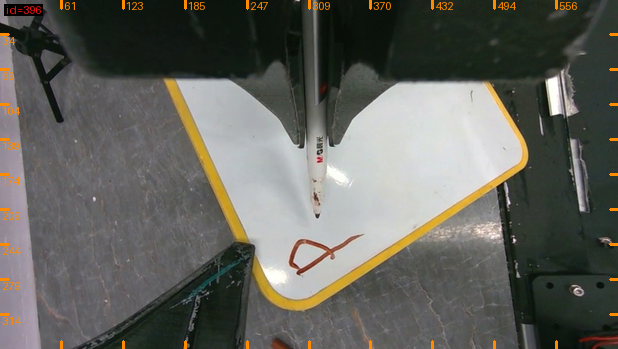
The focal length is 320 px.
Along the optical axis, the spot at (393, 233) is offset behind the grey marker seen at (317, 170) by 5.7 centimetres.
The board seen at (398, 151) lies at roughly 23.8 centimetres from the camera.
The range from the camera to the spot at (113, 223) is 47.2 centimetres.
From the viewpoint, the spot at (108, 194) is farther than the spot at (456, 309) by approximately 13.6 centimetres.
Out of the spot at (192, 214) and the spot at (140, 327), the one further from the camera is the spot at (192, 214).
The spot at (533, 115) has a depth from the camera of 31.4 centimetres.
